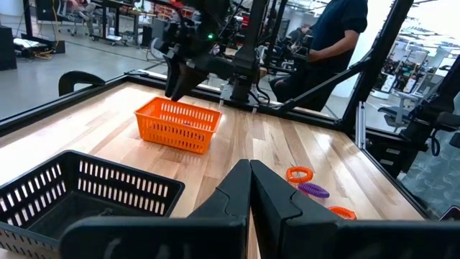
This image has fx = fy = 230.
1. how far ahead along the gripper direction is the orange basket at [177, 125]
300 millimetres.
2. how far ahead along the gripper direction is the purple spring keychain
241 millimetres.
3. how far ahead along the gripper direction is the black basket at [79, 186]
154 millimetres.
